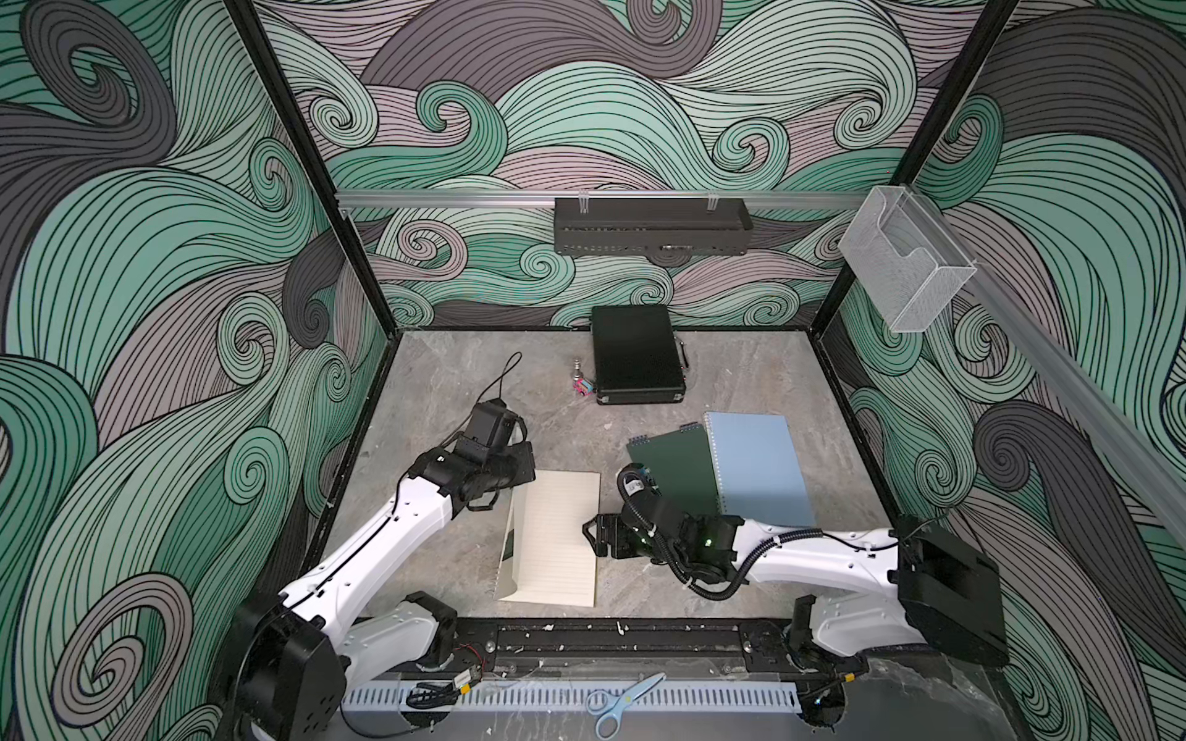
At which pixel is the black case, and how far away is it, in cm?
(635, 349), 111.8 cm
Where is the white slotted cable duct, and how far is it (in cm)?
(773, 694), 71.0 cm
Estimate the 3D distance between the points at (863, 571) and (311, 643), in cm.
52.5
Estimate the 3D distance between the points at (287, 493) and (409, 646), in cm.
44.2
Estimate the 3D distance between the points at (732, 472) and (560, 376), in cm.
46.4
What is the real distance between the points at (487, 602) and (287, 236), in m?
0.78
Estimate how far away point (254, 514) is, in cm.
77.0
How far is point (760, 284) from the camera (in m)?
1.17
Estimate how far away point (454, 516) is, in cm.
56.1
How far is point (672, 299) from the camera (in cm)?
122.3
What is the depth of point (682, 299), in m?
1.21
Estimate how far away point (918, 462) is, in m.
0.92
